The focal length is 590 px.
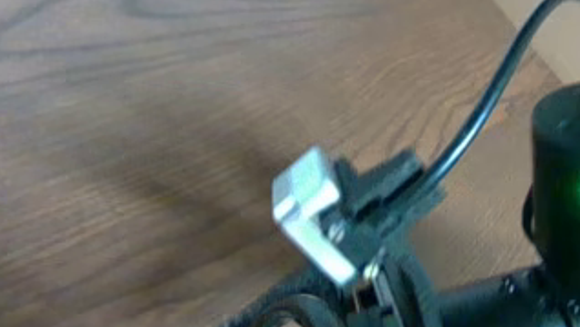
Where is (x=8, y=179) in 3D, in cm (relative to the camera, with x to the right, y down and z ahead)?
(-18.5, 1.1, 41.7)

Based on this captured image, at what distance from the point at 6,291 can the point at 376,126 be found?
0.36m

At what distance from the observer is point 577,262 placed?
19.8 centimetres

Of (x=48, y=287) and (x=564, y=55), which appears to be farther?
(x=564, y=55)

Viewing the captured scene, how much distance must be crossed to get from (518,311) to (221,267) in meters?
0.27

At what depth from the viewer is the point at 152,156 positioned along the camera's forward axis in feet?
1.55

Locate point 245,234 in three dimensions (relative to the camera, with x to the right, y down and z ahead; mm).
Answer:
(-34, 56, 470)

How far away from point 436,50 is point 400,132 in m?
0.17

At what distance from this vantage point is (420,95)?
665 mm

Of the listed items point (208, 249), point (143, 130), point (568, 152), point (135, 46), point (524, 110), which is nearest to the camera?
point (568, 152)

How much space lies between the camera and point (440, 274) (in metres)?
0.53

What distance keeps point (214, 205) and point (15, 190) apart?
13.6 cm

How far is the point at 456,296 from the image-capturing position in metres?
0.24

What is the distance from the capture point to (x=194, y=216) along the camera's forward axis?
0.46 metres

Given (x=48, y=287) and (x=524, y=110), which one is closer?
(x=48, y=287)

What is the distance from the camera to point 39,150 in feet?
1.44

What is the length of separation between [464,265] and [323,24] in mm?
300

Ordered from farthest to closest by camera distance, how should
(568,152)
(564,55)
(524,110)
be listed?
(564,55), (524,110), (568,152)

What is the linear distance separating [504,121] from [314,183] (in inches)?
22.56

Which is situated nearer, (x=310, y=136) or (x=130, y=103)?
(x=130, y=103)

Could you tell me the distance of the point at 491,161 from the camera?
65.9 centimetres

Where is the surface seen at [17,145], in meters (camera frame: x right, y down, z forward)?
(-0.186, -0.012, 0.433)

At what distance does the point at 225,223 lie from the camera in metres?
0.47
